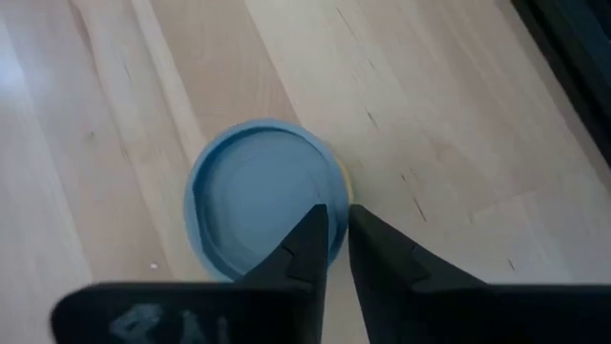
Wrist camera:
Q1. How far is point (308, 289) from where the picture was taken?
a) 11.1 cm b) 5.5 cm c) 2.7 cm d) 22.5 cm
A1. b

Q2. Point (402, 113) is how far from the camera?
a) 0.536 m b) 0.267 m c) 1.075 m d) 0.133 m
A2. d

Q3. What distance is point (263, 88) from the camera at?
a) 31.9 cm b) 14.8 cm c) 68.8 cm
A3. b

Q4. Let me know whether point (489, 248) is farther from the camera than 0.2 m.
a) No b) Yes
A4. a

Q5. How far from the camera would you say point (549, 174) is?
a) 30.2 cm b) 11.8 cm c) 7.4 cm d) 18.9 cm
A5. b

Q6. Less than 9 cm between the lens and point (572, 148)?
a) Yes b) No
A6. b

